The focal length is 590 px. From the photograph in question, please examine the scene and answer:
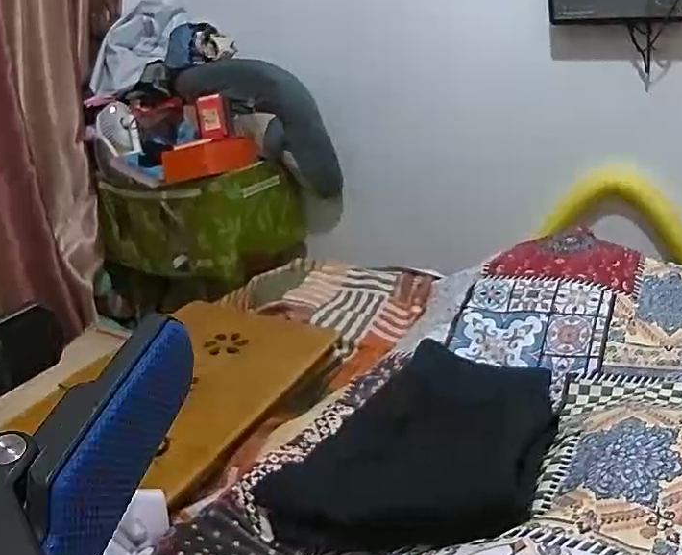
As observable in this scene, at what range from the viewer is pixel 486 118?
5.273 feet

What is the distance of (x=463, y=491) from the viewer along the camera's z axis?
1.620 ft

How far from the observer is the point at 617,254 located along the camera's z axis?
0.876 meters

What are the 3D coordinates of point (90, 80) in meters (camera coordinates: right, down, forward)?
(-0.892, -0.633, 1.859)

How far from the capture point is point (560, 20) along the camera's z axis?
1.342m

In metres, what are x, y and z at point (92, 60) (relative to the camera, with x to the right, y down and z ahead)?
(-0.902, -0.711, 1.870)

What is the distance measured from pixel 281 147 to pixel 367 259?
472mm

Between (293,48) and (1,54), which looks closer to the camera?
(1,54)

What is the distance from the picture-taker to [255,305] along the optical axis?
122.4cm

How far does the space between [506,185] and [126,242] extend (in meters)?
1.209

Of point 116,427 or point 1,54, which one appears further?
point 1,54

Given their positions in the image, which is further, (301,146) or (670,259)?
(301,146)

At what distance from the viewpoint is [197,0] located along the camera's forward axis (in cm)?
194.1

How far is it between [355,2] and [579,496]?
158.8 cm

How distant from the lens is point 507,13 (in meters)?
1.459

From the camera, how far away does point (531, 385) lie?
0.689 m

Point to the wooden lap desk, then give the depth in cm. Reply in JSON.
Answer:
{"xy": [234, 388], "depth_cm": 86.1}

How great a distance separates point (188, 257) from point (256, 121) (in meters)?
0.453
